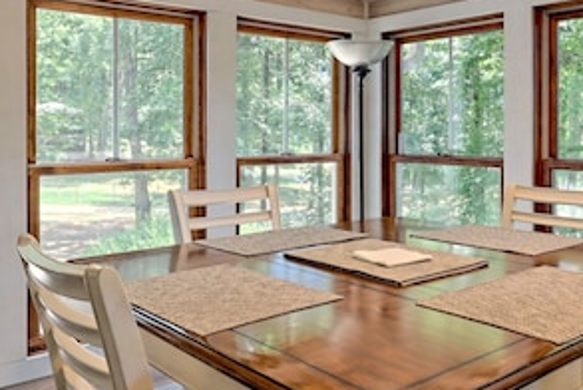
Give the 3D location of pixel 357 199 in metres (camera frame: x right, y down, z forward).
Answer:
(0.42, 0.02, 3.87)

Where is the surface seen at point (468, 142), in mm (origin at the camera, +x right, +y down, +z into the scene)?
(989, -293, 3384)

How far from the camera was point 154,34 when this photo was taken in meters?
3.17

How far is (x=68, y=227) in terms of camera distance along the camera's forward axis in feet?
10.00

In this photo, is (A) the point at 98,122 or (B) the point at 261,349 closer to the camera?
(B) the point at 261,349

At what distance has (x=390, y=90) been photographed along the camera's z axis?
3799 millimetres

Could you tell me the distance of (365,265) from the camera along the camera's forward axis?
1.78 metres

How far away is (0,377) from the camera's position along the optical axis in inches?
111

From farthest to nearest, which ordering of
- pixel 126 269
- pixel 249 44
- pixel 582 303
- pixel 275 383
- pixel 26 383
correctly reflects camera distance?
pixel 249 44
pixel 26 383
pixel 126 269
pixel 582 303
pixel 275 383

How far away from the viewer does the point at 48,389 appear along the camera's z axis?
9.69ft

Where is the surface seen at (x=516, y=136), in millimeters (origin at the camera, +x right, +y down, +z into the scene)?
(1115, -289, 2974)

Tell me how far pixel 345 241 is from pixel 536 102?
1.40 metres

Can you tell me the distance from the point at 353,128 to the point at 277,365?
9.31 feet

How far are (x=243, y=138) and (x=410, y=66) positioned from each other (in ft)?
3.60

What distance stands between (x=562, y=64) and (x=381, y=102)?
1.20m

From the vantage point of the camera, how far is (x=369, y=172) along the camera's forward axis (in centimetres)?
386

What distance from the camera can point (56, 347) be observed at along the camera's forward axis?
1.47 meters

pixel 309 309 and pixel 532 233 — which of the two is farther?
pixel 532 233

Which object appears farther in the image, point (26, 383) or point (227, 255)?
point (26, 383)

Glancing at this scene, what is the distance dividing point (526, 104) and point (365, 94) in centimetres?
117

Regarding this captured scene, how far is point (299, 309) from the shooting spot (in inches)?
56.9

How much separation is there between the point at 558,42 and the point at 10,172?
2.50 metres

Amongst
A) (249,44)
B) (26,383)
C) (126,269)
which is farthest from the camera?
(249,44)
